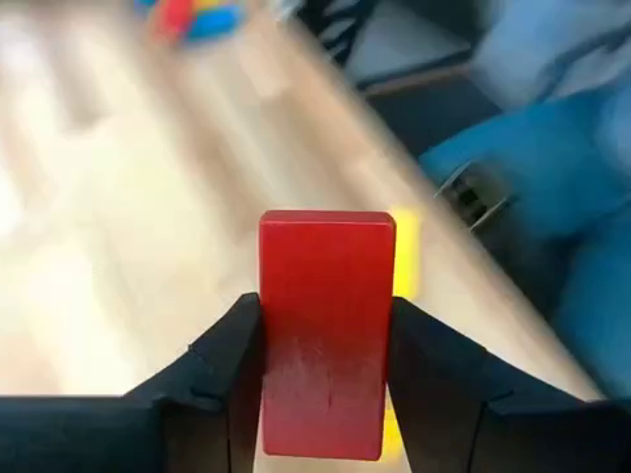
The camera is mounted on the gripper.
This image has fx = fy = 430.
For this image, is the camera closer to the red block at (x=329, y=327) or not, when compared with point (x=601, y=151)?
yep

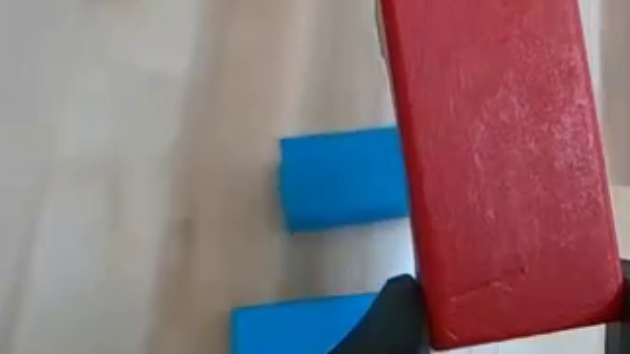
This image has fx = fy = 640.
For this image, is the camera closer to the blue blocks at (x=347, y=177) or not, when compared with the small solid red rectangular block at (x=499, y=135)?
nope

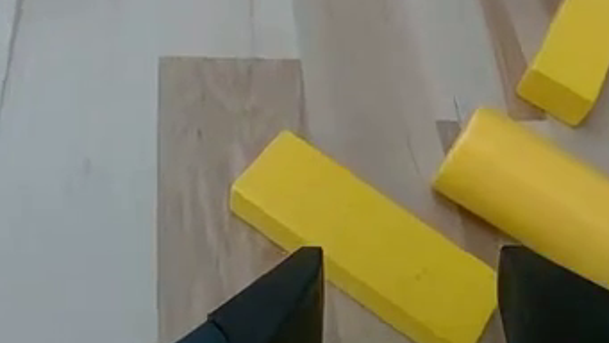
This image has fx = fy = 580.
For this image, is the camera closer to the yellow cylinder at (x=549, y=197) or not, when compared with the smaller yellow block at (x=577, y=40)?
yep

